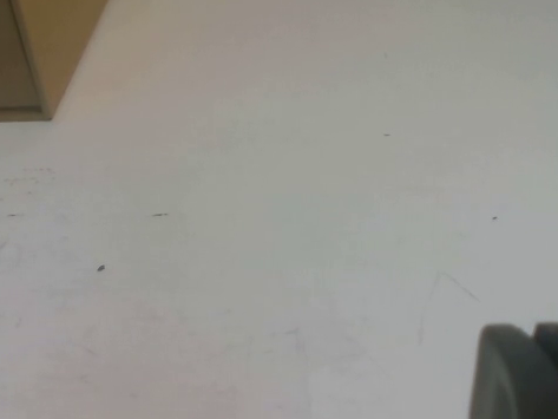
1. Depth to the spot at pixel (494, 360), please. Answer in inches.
4.2 inches
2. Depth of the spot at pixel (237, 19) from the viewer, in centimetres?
56.6 centimetres
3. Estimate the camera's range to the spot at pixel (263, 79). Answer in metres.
0.484 metres
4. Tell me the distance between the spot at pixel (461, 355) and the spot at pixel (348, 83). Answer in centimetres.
23.6 centimetres
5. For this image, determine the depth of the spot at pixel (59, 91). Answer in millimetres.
474 millimetres
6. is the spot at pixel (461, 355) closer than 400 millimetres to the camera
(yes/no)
Yes
